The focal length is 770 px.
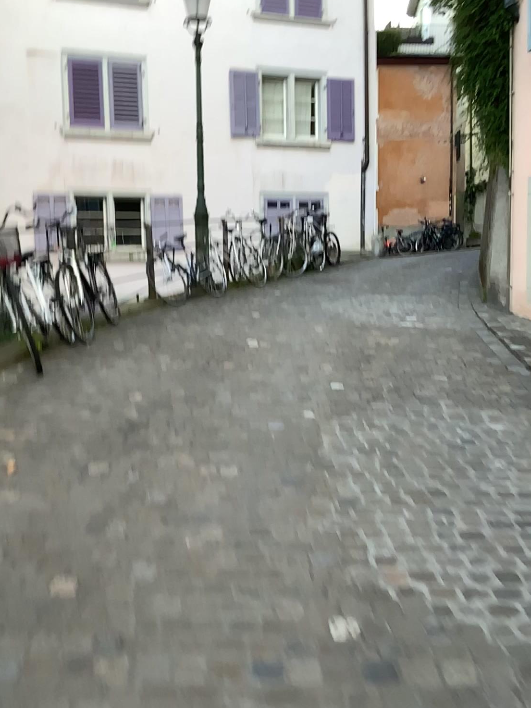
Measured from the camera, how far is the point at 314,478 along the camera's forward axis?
3.42 metres

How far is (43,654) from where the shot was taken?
2155mm

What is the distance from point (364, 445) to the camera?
3.83 m

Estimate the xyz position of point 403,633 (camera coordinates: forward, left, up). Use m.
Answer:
(2.31, -0.41, -0.82)

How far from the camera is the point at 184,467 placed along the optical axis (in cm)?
350

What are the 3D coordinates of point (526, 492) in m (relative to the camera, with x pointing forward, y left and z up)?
(3.30, -1.10, -0.58)

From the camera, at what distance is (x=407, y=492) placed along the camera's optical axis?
3.28 metres

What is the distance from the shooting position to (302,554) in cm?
276

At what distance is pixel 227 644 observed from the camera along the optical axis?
2.24 m

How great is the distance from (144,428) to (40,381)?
44.1 inches

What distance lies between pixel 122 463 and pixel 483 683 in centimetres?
192

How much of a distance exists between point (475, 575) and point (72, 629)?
1320 millimetres

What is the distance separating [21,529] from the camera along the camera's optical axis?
2.88 meters

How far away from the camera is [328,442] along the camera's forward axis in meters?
3.87

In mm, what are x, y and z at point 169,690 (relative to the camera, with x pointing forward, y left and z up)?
(2033, 249, -871)
